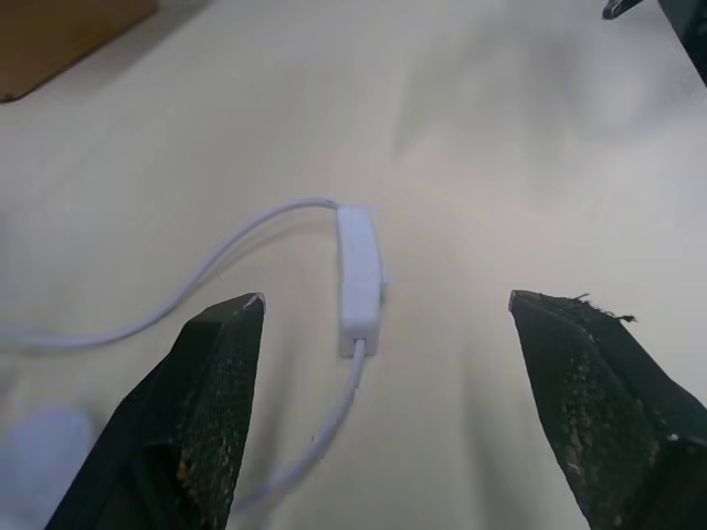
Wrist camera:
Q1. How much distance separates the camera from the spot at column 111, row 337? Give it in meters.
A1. 0.193 meters

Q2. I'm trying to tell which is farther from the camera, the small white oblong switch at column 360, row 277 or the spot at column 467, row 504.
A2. the small white oblong switch at column 360, row 277

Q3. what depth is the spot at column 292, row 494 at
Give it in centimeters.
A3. 13.8 centimeters

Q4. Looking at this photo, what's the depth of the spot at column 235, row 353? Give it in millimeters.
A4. 82 millimeters

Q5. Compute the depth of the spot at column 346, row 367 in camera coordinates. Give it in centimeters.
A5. 16.5 centimeters

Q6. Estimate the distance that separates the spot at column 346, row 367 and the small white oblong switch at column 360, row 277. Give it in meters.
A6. 0.036 meters

